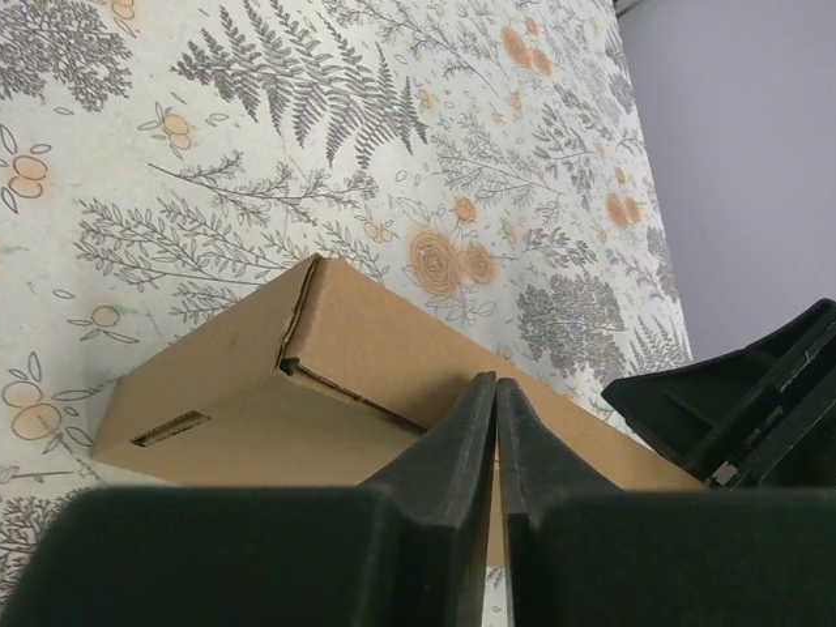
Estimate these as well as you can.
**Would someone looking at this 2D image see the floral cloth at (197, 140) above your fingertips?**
Yes.

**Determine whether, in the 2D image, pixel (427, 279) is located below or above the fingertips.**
Above.

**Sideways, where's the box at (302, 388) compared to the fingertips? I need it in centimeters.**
3.9 cm left.

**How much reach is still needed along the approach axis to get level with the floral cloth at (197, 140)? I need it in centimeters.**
About 14.2 cm.

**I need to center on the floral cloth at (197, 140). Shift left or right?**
Left.

